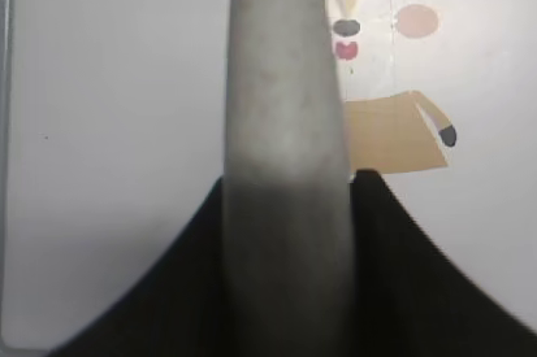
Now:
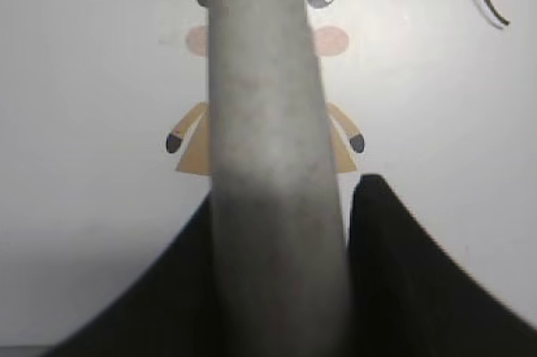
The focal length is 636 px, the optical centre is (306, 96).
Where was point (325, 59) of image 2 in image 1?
[410, 41]
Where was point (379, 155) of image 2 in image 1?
[471, 149]
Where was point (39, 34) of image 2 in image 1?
[104, 16]
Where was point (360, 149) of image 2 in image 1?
[452, 143]
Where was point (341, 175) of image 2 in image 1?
[429, 172]
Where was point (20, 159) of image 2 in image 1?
[83, 148]
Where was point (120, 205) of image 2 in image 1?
[186, 200]
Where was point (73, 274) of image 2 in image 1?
[137, 273]
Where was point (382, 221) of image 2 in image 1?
on the gripper
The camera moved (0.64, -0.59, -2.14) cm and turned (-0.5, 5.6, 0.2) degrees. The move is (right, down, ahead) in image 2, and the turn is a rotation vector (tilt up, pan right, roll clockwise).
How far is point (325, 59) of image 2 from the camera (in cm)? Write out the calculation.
In image 1: (410, 41)
Lens distortion: small
Without the rotation = (410, 41) rotated by (0.5, -5.6, -0.2) degrees = (347, 36)
Shift in y = 36 - 59 = -23 px
Pixels from centre = 36 - 96 = -60 px
Depth = (focal length * move down - pixels from centre * move ahead) / shift = (636 * (-0.59) - (-60) * (-2.14)) / (-23) = (-375.24 - 128.4) / (-23) = -503.64 / (-23) = 21.9 cm
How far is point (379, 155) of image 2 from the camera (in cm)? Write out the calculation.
In image 1: (471, 149)
Lens distortion: small
Without the rotation = (471, 149) rotated by (0.5, -5.6, -0.2) degrees = (406, 142)
Shift in x = 406 - 379 = 27 px
Pixels from centre = 406 - 306 = 100 px
Depth = (focal length * move right - pixels from centre * move ahead) / shift = (636 * 0.64 - 100 * (-2.14)) / 27 = (407.04 - (-214)) / 27 = 621.04 / 27 = 23.0 cm
